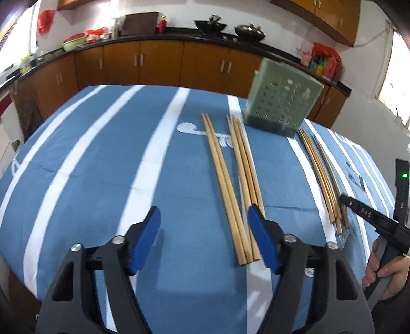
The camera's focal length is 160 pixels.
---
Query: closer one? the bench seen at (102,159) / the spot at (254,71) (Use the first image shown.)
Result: the bench seen at (102,159)
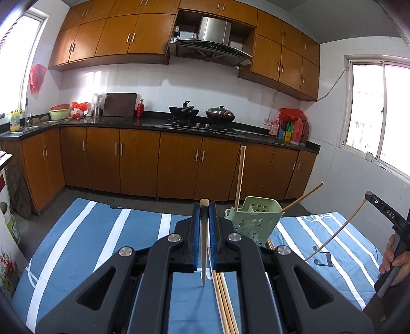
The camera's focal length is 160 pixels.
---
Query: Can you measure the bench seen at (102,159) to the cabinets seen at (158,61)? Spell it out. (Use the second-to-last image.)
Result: one hundred twenty-eight centimetres
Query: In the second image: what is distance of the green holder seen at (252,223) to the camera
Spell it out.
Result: thirty-three centimetres
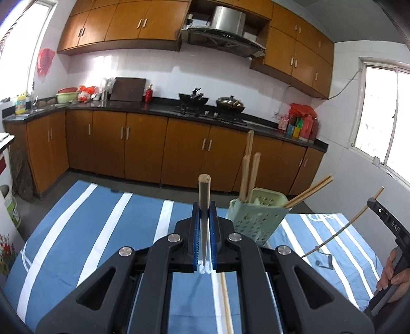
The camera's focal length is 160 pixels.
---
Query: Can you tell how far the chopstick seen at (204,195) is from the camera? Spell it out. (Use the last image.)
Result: eleven centimetres
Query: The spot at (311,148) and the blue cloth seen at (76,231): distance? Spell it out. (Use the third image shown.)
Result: two hundred nine centimetres
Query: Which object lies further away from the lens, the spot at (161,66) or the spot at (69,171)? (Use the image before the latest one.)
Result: the spot at (161,66)
